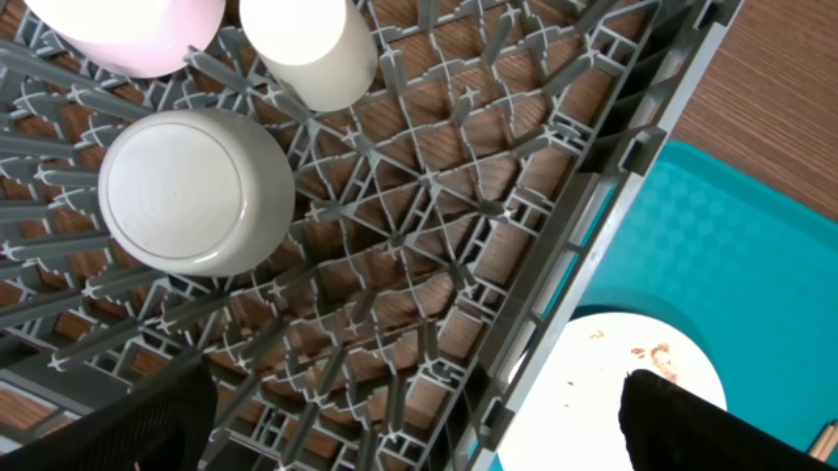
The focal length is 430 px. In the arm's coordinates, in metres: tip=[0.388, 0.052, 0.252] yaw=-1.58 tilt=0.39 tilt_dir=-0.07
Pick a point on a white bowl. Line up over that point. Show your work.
White bowl: pixel (197, 175)
Where the gripper would land: (411, 256)
Error right in the picture ~ -0.127 m
Error up in the picture ~ 0.057 m
Picture right, in the arm's axes = (cos(yaw), sin(yaw)) = (cos(-1.58), sin(-1.58)) = (-0.009, -1.000)
Picture up, in the arm's axes = (-sin(yaw), cos(yaw)) = (1.000, -0.009)
Move = error right * picture right + error up * picture up = -0.127 * (-0.009, -1.000) + 0.057 * (1.000, -0.009) = (0.058, 0.126) m
New position = tip + move = (0.388, 0.052) + (0.058, 0.126) = (0.446, 0.178) m
Distance to move = sqrt(0.058**2 + 0.126**2) = 0.139 m
Lined up already (within 0.02 m)? 0.139 >= 0.02, so no
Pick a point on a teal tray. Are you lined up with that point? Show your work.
Teal tray: pixel (720, 263)
Where the gripper would land: (411, 256)
Error right in the picture ~ 0.258 m
Error up in the picture ~ -0.006 m
Picture right, in the arm's axes = (cos(yaw), sin(yaw)) = (cos(-1.58), sin(-1.58)) = (-0.009, -1.000)
Picture up, in the arm's axes = (-sin(yaw), cos(yaw)) = (1.000, -0.009)
Move = error right * picture right + error up * picture up = 0.258 * (-0.009, -1.000) + (-0.006) * (1.000, -0.009) = (-0.008, -0.258) m
New position = tip + move = (0.388, 0.052) + (-0.008, -0.258) = (0.380, -0.206) m
Distance to move = sqrt((-0.008)**2 + (-0.258)**2) = 0.258 m
Lined up (within 0.02 m)? 0.258 >= 0.02, so no
